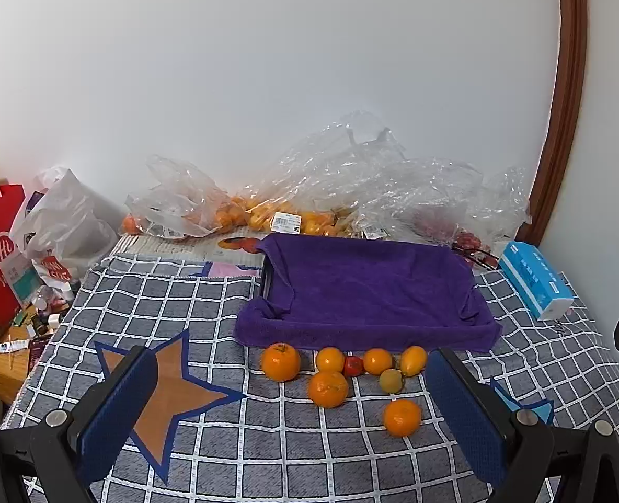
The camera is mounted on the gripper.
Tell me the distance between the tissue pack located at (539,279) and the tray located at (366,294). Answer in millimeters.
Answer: about 311mm
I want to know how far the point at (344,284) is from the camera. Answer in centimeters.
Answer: about 48.5cm
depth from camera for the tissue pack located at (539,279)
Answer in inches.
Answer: about 17.6in
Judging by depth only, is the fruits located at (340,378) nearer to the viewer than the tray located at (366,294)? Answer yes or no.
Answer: yes
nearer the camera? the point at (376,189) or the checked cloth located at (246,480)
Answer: the checked cloth located at (246,480)
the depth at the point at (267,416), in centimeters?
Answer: about 29.7cm
